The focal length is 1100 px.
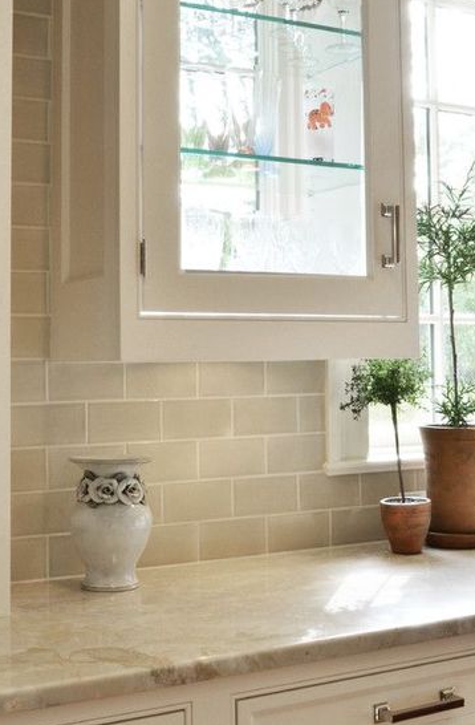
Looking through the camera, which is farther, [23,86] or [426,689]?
[23,86]

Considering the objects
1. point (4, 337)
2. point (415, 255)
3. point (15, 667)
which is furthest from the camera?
point (415, 255)

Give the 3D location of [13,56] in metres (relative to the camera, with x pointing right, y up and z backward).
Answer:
(-0.46, 0.63, -2.23)

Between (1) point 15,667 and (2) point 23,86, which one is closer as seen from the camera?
(1) point 15,667

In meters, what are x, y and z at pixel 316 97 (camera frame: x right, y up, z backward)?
(0.16, 0.54, -2.19)

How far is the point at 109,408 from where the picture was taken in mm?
2345

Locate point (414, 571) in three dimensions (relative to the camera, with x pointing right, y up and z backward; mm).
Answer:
(369, -434, -2322)

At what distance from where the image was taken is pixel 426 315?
3006mm

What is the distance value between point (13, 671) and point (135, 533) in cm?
53

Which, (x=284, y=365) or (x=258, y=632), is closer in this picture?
(x=258, y=632)

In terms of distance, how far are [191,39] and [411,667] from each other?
1195mm

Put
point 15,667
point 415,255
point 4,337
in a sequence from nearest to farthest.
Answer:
point 15,667 < point 4,337 < point 415,255

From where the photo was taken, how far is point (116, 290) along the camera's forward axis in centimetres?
197

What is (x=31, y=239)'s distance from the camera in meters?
2.25

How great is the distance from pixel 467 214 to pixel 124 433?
1.15 meters

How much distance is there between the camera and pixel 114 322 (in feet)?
6.46

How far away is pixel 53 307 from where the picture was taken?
2250 millimetres

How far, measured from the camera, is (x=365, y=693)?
183 cm

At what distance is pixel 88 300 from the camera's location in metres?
2.09

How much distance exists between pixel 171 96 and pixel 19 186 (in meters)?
0.42

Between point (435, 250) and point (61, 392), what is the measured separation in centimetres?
98

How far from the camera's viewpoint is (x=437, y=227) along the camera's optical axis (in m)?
2.65

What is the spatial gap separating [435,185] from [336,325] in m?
1.02
